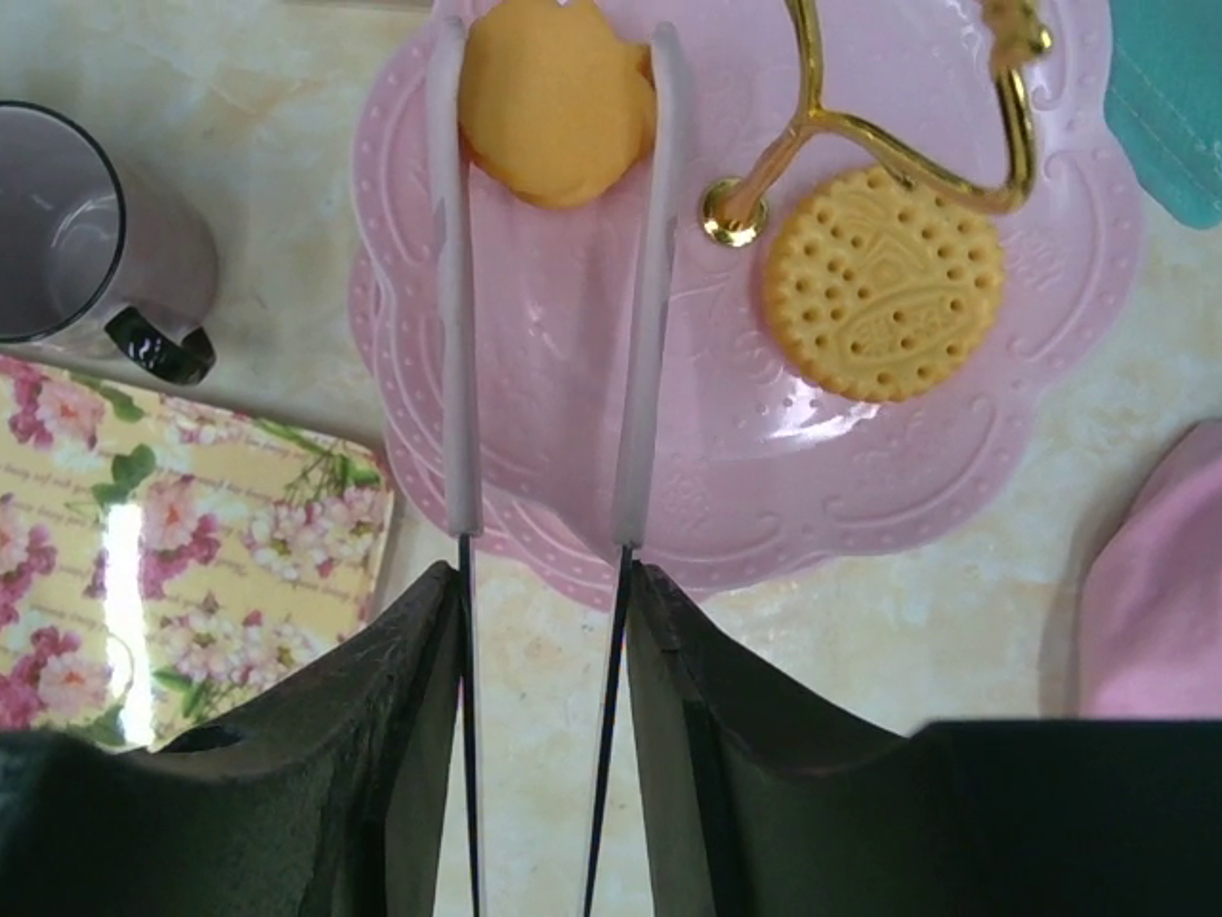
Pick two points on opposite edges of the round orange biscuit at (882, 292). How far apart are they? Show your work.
Real span ≈ 4.6 cm
Edge pixels: (776, 239), (979, 341)
Apparent span = √((979 − 776)² + (341 − 239)²) = 227 px
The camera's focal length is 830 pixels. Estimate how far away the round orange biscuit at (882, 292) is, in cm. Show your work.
Depth = focal length × real span / apparent span = 830 × 4.6 / 227 = 16.8 cm
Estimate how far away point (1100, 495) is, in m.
0.377
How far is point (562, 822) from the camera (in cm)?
38.1
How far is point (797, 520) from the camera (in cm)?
17.6
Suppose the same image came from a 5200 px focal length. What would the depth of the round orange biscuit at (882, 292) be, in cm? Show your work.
Depth = focal length × real span / apparent span = 5200 × 4.6 / 227 = 105.4 cm
